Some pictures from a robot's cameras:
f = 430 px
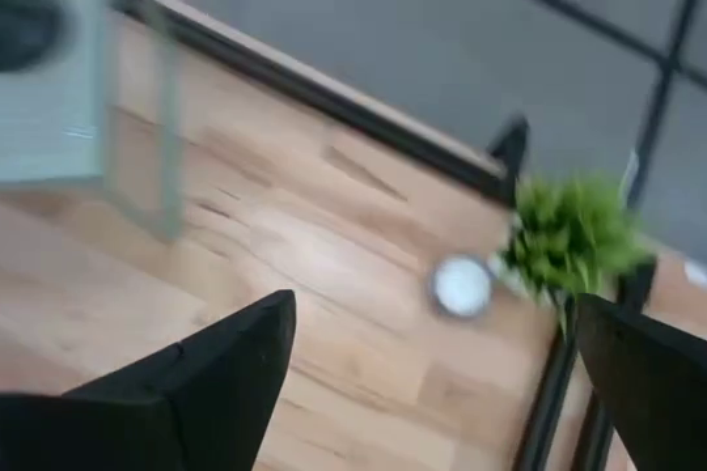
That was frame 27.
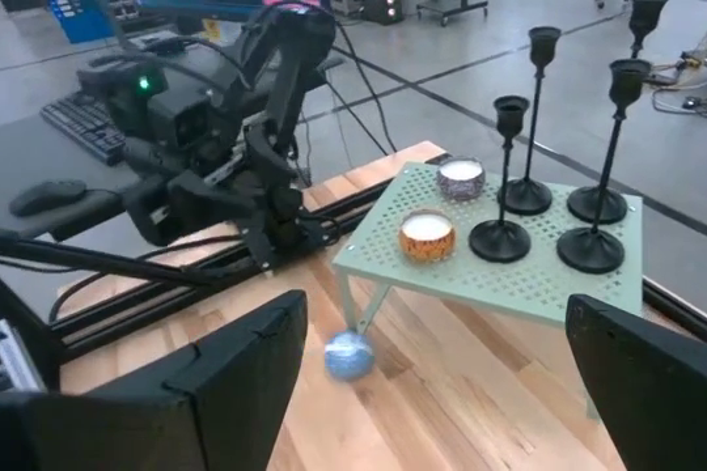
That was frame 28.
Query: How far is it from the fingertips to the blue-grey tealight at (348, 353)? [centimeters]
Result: The blue-grey tealight at (348, 353) sits 44.3cm from the gripper's fingertips.
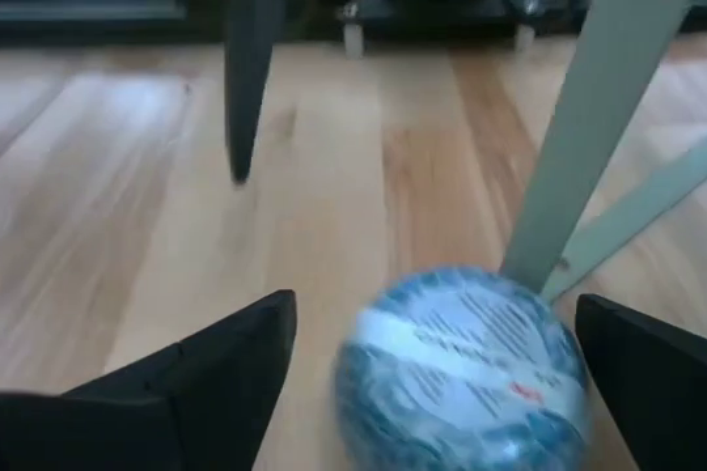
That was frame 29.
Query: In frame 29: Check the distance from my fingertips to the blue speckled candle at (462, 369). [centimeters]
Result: Distance from the fingertips to the blue speckled candle at (462, 369): 2.5cm.
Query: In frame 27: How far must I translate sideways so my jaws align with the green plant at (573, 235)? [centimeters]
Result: The left/right displacement of the green plant at (573, 235) relative to the tool tip is 11.4cm to the right.
